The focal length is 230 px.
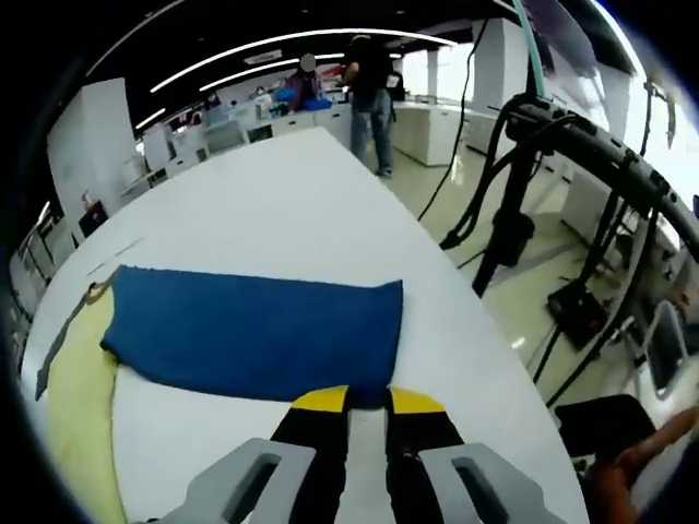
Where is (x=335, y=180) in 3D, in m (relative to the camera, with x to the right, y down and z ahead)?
(-0.043, -0.160, 0.345)

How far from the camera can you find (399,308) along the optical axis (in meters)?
0.160

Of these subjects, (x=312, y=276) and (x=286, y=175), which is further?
(x=286, y=175)

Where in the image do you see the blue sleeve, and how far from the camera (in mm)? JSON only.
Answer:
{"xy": [257, 329], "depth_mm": 157}

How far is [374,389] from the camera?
0.404 ft

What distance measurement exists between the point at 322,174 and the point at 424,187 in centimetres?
197.8

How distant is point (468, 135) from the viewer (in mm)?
2909

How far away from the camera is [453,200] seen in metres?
1.901

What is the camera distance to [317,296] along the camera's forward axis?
0.580ft

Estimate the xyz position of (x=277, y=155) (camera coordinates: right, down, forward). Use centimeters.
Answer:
(-22.3, -33.0, 51.7)

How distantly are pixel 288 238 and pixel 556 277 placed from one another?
174.0 centimetres

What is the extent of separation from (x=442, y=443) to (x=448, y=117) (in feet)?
9.425

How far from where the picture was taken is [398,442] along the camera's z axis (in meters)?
0.064

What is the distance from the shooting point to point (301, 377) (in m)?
0.131

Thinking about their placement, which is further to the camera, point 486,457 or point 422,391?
point 422,391

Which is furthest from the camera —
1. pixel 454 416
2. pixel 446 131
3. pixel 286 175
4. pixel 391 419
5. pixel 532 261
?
pixel 446 131

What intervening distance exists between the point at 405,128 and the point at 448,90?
7.254 feet

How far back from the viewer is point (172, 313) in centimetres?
17.0
